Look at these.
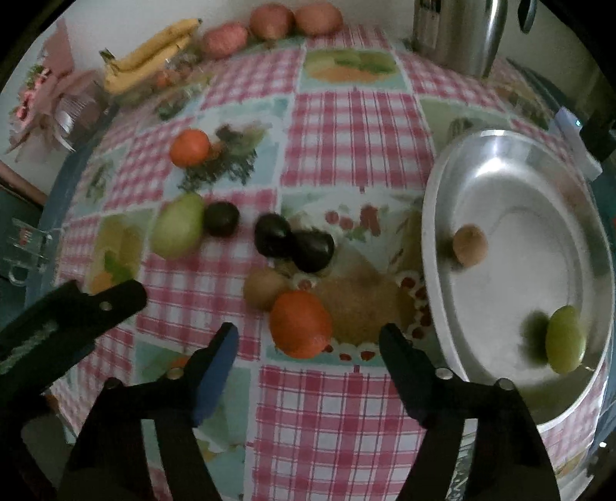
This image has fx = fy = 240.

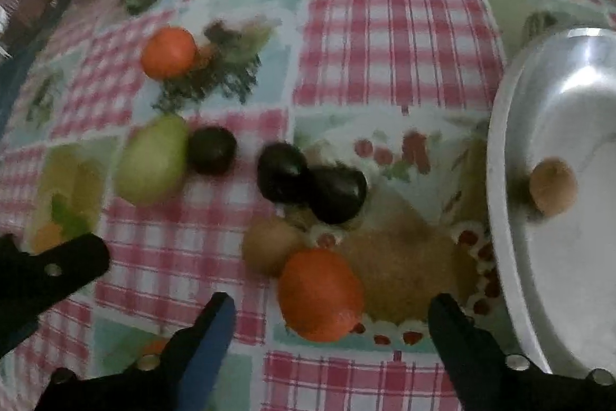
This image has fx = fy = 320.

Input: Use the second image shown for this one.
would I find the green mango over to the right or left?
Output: Left
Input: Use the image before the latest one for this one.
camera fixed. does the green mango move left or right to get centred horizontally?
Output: Right
